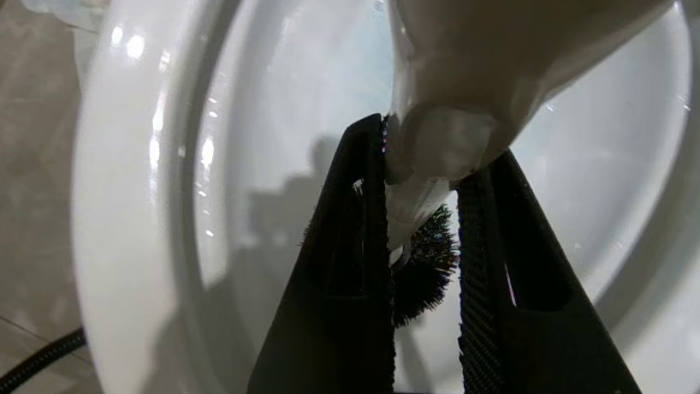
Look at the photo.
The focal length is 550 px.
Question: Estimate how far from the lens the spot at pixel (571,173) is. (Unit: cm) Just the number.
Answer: 38.9

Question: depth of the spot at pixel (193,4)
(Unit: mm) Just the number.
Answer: 262

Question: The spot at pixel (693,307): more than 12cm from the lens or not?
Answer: Yes

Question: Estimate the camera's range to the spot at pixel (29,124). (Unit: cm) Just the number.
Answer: 67.6

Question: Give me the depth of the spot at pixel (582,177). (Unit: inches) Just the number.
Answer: 15.0

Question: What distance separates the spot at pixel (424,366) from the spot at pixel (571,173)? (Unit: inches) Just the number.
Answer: 6.7

